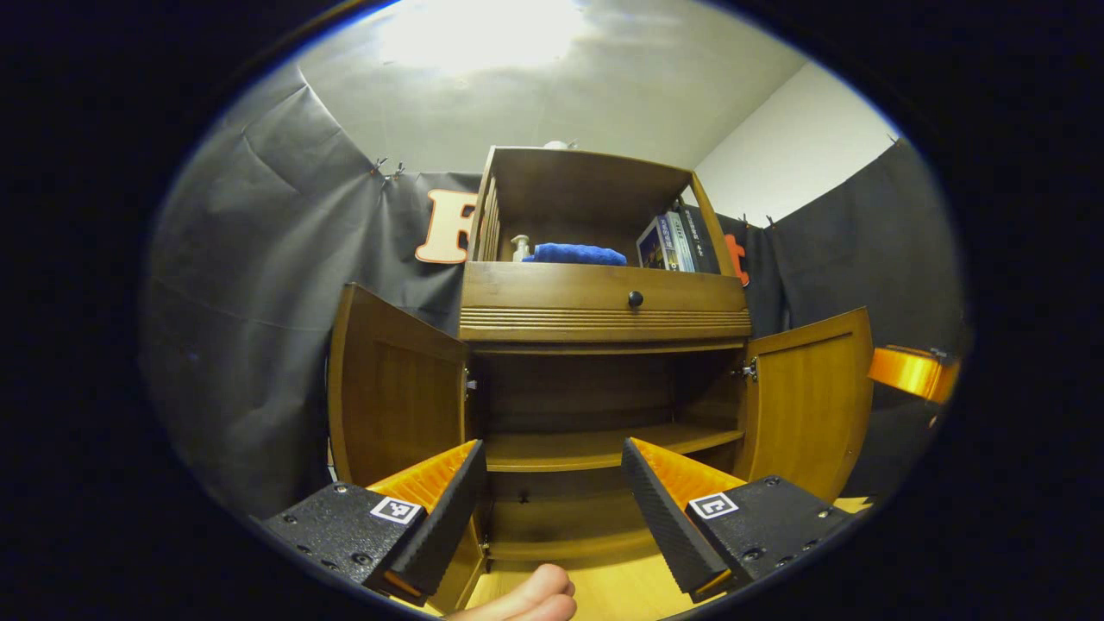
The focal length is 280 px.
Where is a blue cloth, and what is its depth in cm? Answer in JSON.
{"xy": [554, 253], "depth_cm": 47.3}
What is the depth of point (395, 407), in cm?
18.7
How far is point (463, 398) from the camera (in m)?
0.353
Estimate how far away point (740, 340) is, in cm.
45.3
